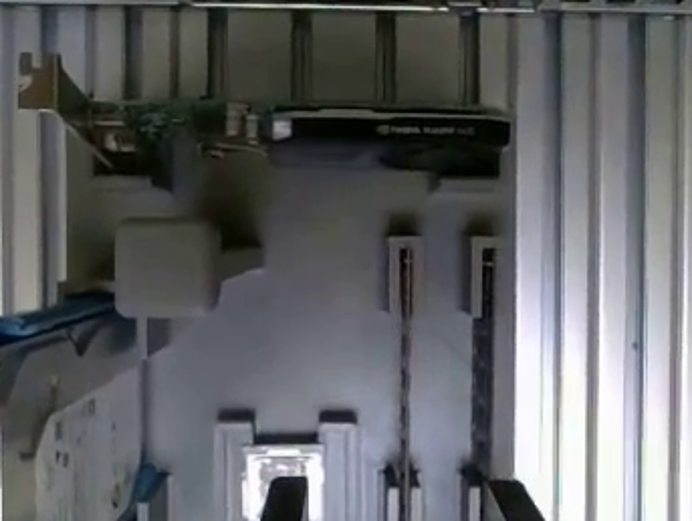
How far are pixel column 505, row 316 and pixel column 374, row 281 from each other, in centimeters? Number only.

6.3

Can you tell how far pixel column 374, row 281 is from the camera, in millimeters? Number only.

367

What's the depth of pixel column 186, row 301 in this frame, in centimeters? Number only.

23.2

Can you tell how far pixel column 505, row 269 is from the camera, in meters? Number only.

0.371

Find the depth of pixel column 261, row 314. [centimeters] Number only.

36.7

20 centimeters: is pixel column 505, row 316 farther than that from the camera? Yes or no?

yes

